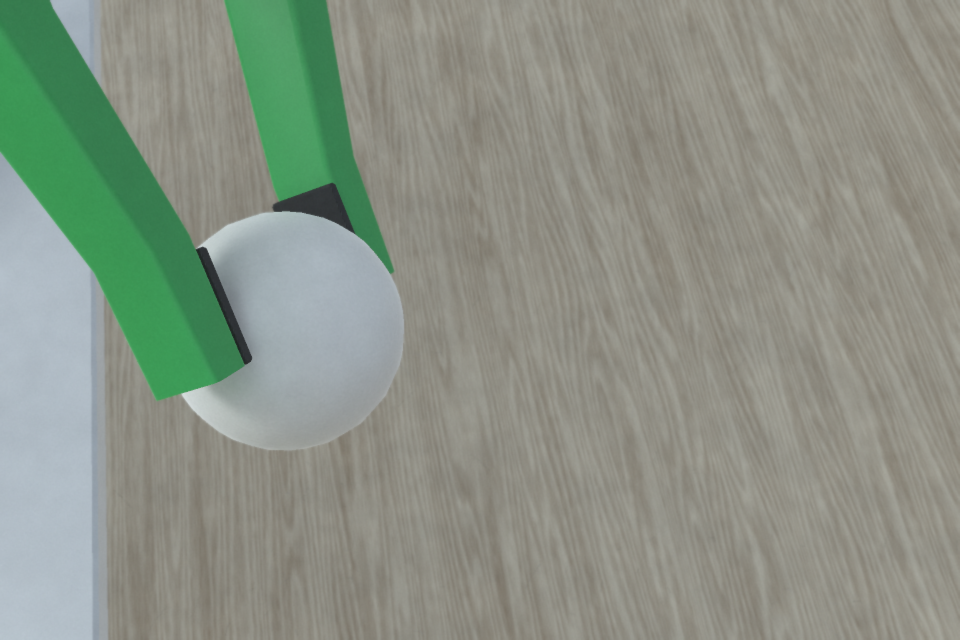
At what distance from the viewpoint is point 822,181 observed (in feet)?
6.908

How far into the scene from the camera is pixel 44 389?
0.697 m

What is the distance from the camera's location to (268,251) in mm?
295

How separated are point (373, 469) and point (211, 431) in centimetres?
17.9

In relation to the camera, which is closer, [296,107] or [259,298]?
[259,298]

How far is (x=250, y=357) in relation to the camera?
289 millimetres

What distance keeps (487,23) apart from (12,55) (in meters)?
2.055

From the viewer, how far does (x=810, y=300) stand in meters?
1.978

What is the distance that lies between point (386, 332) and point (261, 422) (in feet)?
0.087

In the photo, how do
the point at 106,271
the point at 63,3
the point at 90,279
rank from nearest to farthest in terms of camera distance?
the point at 106,271 < the point at 90,279 < the point at 63,3

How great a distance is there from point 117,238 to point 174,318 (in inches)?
0.61

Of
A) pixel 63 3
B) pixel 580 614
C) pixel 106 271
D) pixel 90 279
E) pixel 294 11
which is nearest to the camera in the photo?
pixel 106 271

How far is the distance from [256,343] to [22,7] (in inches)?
2.63

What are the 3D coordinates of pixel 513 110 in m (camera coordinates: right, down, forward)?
(0.042, -0.263, 2.172)

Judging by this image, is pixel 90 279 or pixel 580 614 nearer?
pixel 90 279

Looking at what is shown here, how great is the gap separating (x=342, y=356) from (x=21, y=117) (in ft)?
0.218

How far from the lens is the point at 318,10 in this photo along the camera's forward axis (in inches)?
13.12

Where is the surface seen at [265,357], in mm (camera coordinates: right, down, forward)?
(-36, 6, 290)

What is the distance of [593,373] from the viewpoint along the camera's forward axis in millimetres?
1898

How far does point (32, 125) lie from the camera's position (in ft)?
0.871

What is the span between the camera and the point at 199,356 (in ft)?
0.916

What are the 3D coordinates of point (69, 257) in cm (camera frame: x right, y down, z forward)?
(-17.6, -2.7, 74.4)

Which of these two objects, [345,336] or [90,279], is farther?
[90,279]
